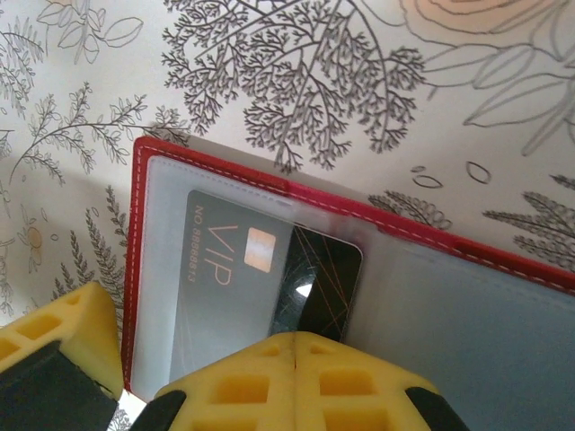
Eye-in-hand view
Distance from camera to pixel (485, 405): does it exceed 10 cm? No.
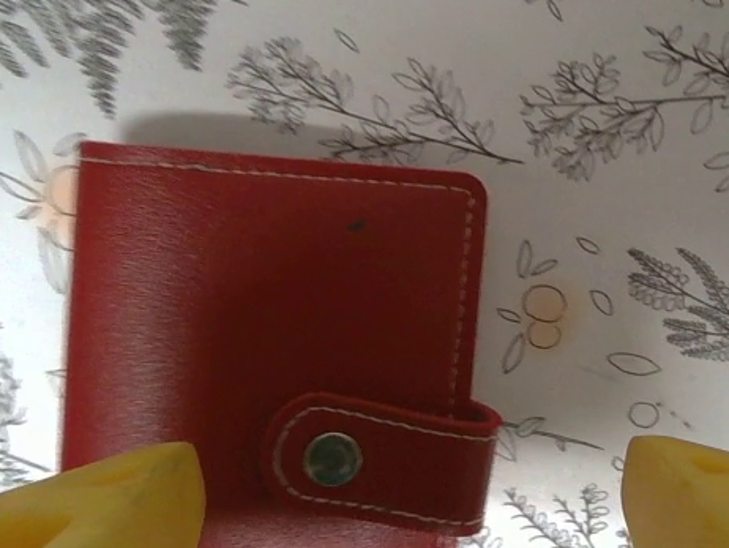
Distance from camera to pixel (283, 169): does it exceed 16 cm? No.
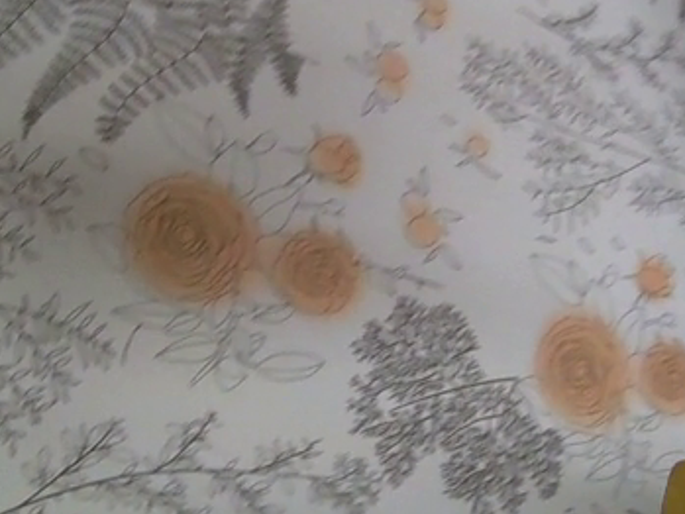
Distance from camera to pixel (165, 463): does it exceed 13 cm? Yes.
